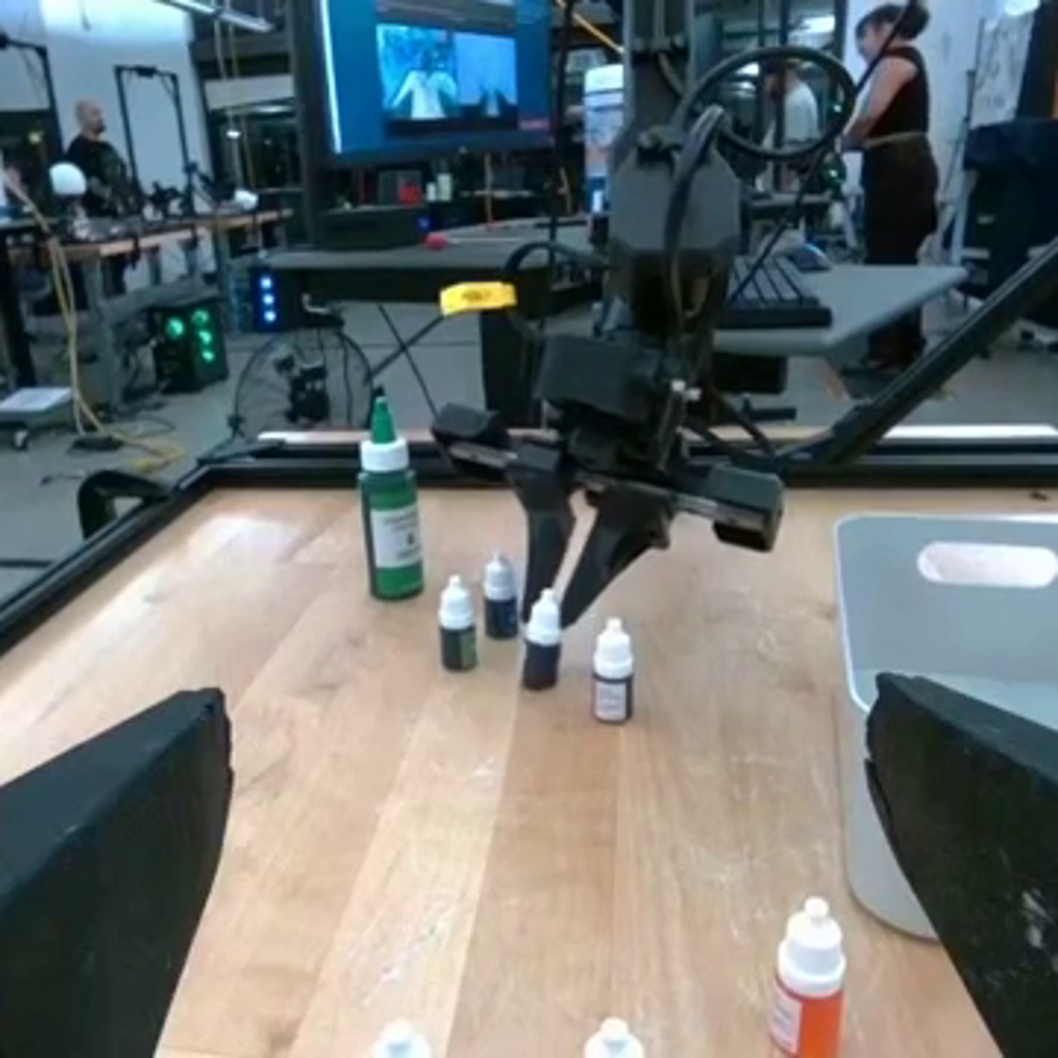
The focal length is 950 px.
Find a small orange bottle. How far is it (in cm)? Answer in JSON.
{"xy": [809, 971], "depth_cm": 26.0}
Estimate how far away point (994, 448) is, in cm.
73.2
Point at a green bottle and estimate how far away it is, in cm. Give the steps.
Location: (392, 501)
Endpoints: (379, 398), (398, 596)
Apparent span = sqrt((398 - 379)^2 + (596 - 398)^2) = 199 px
True span ≈ 11.9 cm
Distance from the camera = focal length * true span / apparent span = 950 * 11.9 / 199 = 56.8 cm
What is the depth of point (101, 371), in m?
4.375
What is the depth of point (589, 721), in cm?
44.5
